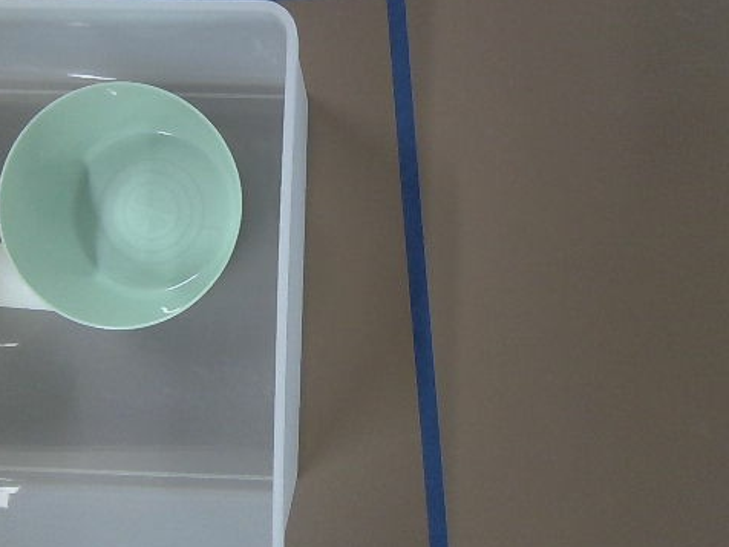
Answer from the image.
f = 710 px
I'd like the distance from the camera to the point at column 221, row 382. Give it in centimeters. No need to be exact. 39 centimeters
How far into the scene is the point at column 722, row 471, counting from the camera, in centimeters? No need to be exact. 37 centimeters
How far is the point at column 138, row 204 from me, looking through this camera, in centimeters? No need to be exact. 39 centimeters
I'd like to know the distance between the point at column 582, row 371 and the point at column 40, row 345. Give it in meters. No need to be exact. 0.29 meters
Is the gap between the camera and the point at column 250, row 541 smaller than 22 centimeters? no
